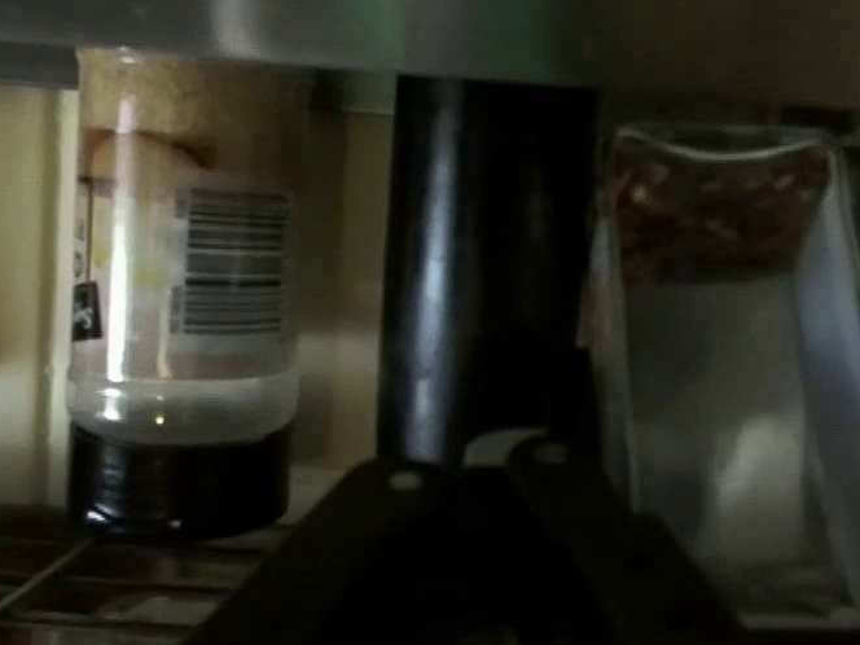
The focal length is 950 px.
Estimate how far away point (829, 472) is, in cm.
14.5
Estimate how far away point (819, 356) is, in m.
0.150
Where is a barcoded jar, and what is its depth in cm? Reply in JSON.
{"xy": [193, 122], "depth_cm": 16.5}
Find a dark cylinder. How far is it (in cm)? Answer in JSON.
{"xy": [492, 139], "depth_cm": 16.3}
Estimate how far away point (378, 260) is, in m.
0.230
